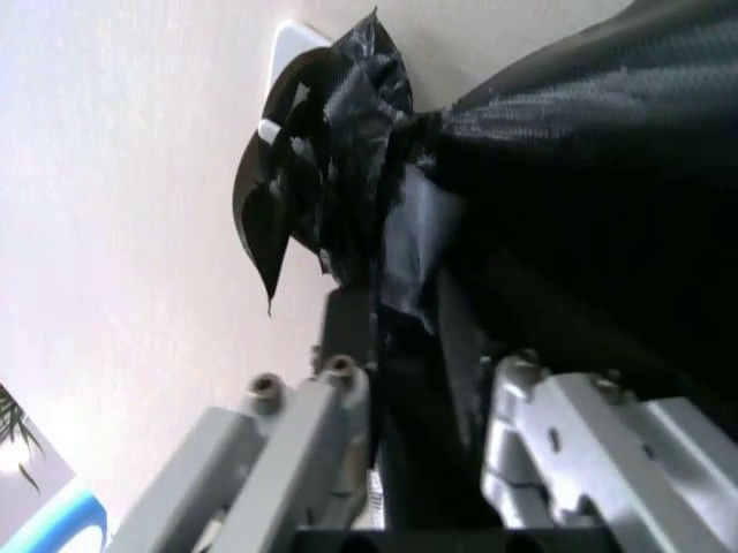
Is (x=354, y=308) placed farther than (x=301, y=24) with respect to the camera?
No

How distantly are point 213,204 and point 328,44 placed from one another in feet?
0.389

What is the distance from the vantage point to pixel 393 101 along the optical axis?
13.3 centimetres

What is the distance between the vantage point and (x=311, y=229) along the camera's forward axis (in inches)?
5.58

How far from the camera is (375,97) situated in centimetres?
13.1

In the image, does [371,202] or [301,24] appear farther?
[301,24]

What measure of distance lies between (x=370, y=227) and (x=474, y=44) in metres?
0.068

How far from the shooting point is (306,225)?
0.466ft

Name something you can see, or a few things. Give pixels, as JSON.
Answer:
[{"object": "garbage bag", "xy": [420, 249]}]

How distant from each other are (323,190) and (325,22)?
0.069 m

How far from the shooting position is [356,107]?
0.432 feet

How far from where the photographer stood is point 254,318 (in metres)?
0.260

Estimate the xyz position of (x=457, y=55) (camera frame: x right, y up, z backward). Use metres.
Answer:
(0.036, 0.066, -0.147)

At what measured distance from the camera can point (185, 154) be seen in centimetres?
23.9

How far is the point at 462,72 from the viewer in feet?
0.484

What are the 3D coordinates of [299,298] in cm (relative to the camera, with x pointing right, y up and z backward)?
(-4.1, -0.9, -23.1)
